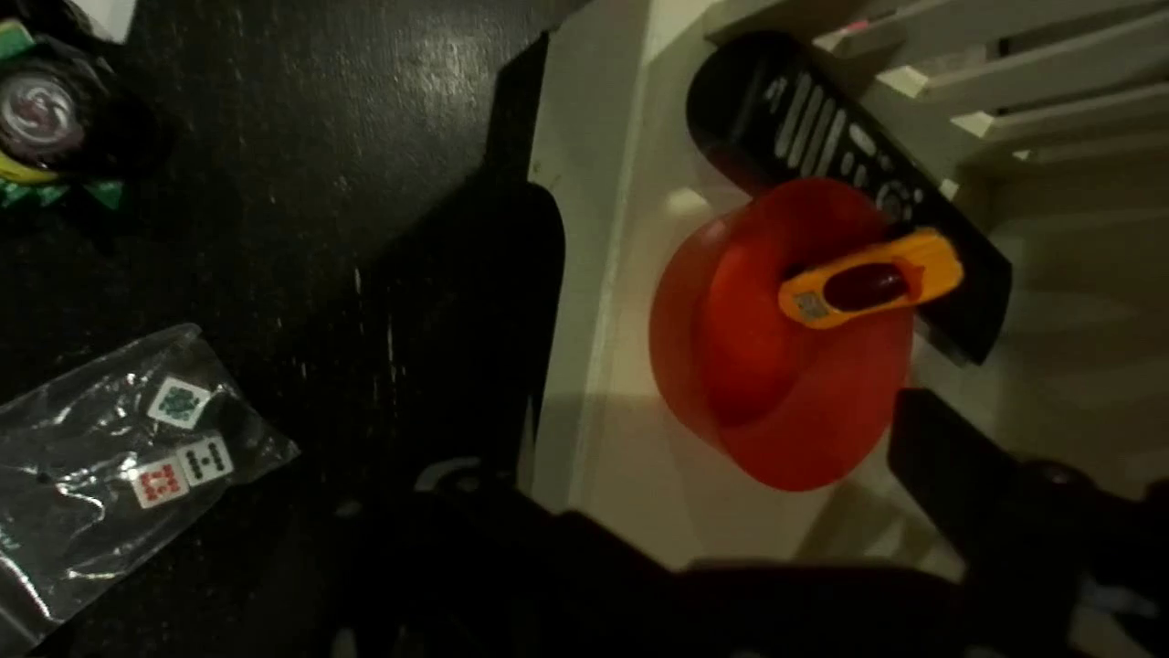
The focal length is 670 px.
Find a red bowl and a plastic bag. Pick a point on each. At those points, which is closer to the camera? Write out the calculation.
Red bowl: at (786, 411), depth: about 30.0 cm
Plastic bag: at (184, 440), depth: about 24.9 cm
Compare the depths: 24.9 < 30.0
Answer: plastic bag
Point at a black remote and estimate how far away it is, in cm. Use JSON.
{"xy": [859, 165], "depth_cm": 28.4}
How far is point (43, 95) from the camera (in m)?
0.180
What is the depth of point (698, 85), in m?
0.263
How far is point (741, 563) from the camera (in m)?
0.308
